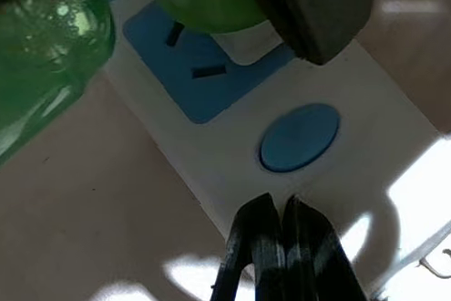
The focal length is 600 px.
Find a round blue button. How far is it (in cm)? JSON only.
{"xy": [298, 137], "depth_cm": 13.5}
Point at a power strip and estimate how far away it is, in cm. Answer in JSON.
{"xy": [362, 158], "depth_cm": 13.2}
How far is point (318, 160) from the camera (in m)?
0.133
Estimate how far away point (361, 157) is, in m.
0.132
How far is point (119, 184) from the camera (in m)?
0.156
